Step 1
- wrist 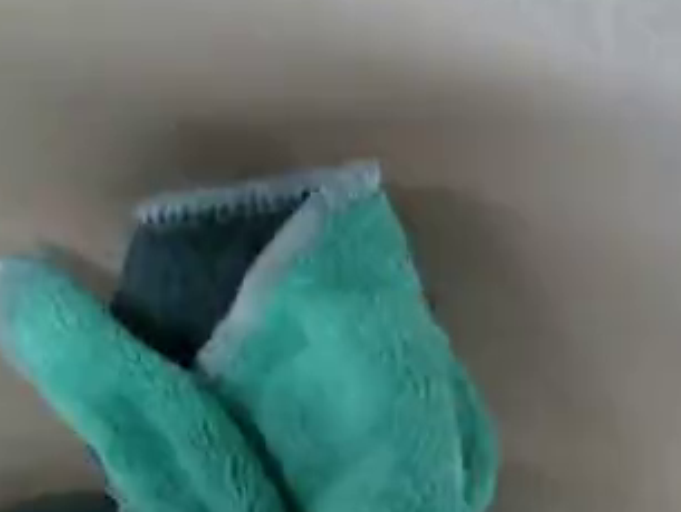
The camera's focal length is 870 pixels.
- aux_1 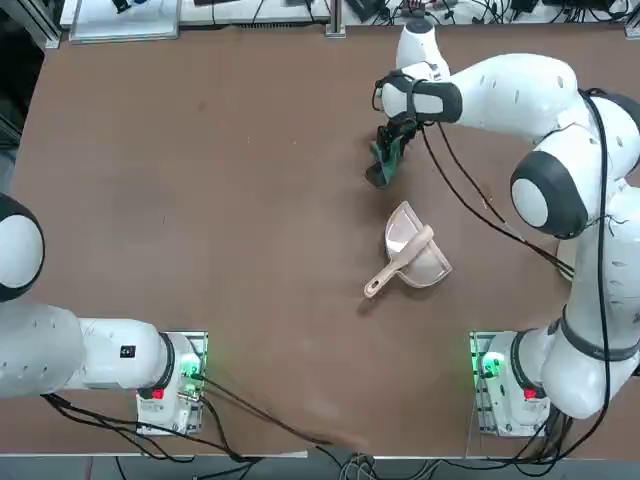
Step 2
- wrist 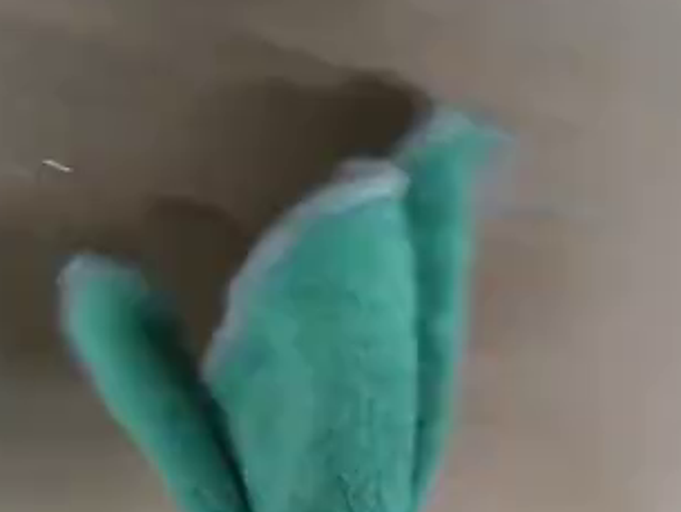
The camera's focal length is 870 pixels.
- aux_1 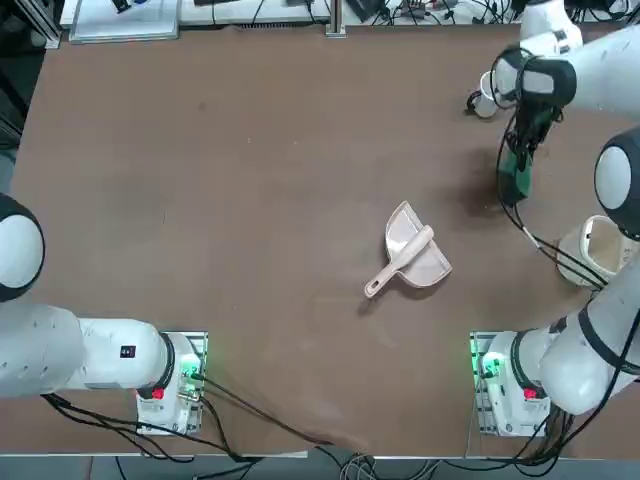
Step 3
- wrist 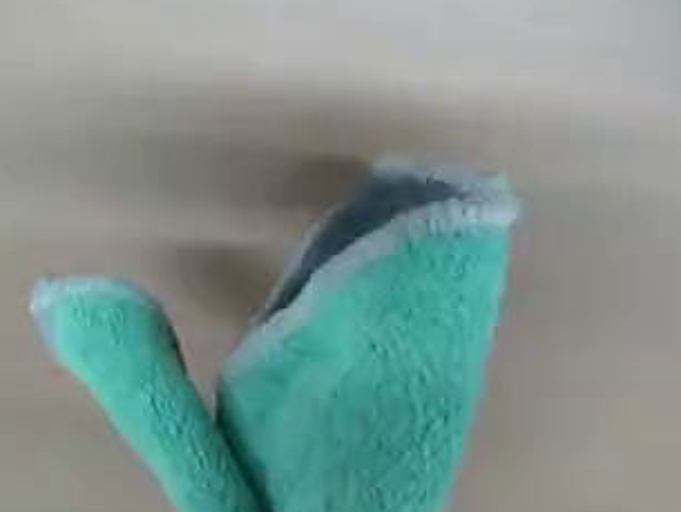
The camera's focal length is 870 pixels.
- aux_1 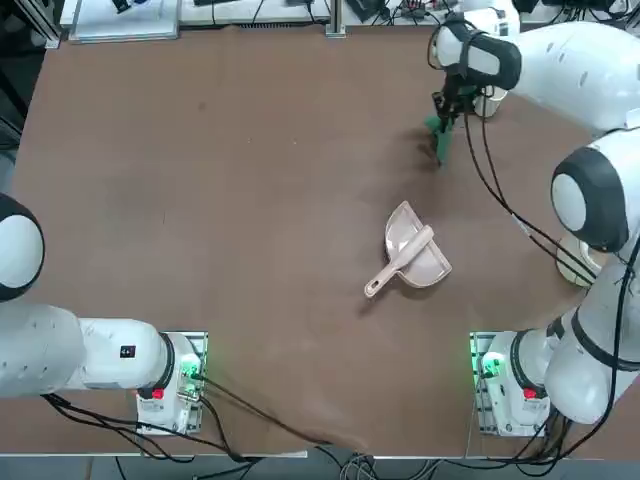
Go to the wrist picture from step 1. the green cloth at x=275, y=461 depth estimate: 13cm
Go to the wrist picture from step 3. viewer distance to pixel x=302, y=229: 28cm
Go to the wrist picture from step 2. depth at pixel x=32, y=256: 25cm
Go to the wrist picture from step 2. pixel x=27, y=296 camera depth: 25cm
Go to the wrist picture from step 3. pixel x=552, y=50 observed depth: 26cm
